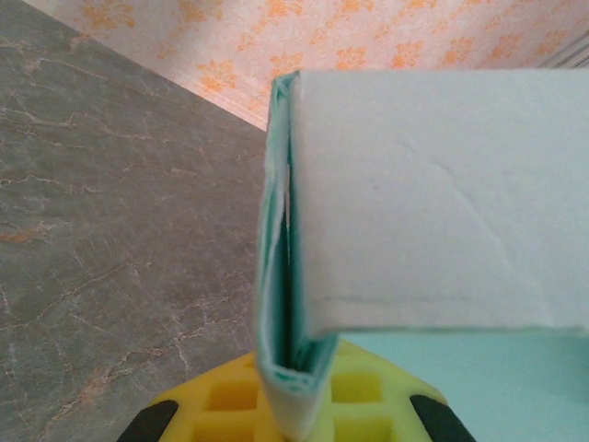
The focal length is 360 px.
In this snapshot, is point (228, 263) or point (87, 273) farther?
point (228, 263)

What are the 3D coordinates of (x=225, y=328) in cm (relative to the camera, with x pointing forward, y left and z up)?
(29.2, 5.2, -8.6)

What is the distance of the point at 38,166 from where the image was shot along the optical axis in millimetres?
247

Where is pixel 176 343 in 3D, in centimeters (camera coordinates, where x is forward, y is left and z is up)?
(25.1, 7.9, -8.4)

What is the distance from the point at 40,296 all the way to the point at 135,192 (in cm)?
11.7

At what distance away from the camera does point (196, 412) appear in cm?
6.0

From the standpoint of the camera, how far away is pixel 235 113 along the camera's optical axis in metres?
0.520

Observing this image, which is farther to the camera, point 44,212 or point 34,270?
point 44,212

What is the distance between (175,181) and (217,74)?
0.188 m

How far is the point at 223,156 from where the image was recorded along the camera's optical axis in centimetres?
43.4

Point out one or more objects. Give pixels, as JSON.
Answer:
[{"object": "paper box", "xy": [433, 203]}]

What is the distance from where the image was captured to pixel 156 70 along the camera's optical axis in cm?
42.4

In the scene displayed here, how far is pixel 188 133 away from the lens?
0.406 metres

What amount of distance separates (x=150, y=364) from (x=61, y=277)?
0.077m

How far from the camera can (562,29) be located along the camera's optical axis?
59.0 centimetres

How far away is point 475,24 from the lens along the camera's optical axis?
0.523 meters

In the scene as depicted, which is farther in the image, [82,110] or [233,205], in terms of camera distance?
[233,205]

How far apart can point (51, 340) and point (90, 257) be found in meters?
0.059
